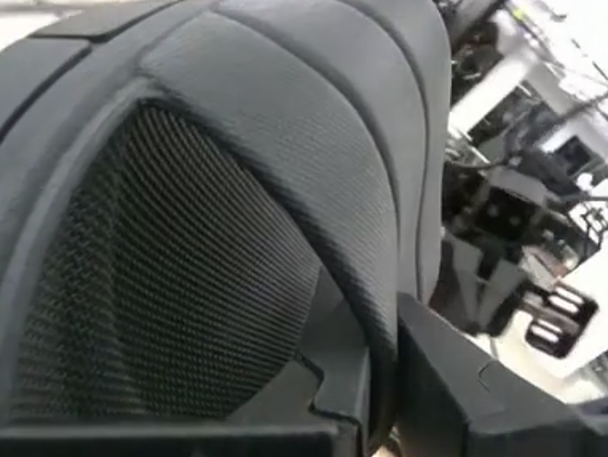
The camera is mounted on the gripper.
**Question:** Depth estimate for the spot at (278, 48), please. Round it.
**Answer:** 0.09 m

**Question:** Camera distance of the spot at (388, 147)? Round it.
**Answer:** 0.10 m

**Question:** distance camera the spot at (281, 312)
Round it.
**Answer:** 0.14 m

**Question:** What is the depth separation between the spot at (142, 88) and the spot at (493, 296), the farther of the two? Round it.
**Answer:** 0.27 m

